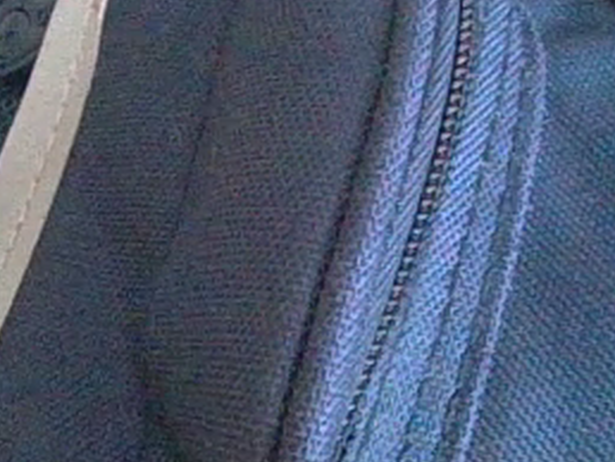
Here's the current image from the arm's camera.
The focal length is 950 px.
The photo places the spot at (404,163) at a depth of 4.0 inches.
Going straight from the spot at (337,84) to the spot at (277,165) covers 0.4 inches.
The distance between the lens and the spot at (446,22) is 4.3 inches.
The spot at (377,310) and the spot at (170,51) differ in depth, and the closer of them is the spot at (377,310).
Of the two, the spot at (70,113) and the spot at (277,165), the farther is the spot at (70,113).
